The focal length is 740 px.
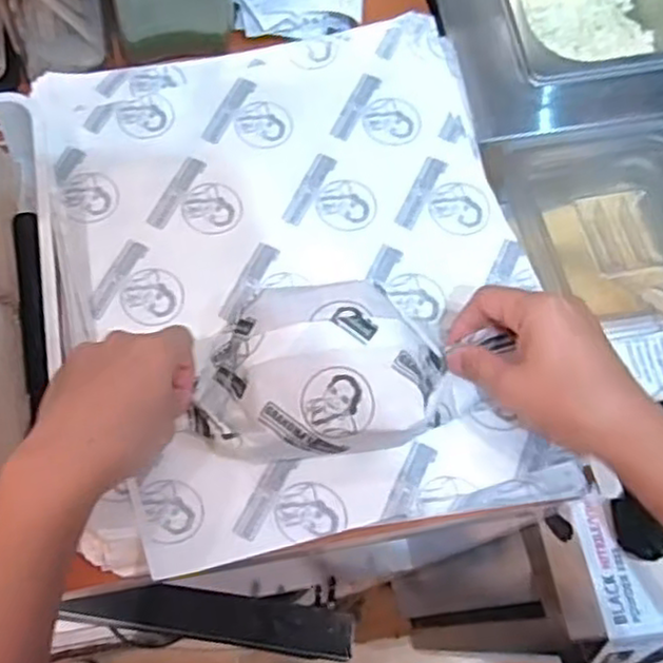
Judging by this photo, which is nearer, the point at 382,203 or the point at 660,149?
the point at 382,203

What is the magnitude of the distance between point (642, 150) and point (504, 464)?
30.9 cm

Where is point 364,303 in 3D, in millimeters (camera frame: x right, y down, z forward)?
(16, -16, 451)

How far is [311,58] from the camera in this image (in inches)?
22.58

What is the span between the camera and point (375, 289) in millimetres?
466

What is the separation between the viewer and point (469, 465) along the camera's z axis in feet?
1.505

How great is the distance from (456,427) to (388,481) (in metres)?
0.058

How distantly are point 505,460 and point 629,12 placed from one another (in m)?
0.464

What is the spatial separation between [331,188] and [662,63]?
0.299 metres

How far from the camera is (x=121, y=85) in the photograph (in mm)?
546

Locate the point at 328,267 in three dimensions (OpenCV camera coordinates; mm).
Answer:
(-6, -42, 507)

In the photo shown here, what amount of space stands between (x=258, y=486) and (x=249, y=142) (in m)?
0.251

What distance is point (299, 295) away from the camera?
1.493ft

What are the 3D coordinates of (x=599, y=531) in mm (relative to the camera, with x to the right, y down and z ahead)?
(172, 134, 518)

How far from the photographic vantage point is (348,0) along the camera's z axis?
0.583 metres

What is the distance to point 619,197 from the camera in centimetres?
60.2

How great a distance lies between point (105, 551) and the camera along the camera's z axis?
0.409 meters

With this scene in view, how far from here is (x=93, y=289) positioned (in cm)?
47.5

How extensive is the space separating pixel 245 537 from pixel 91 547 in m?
0.089
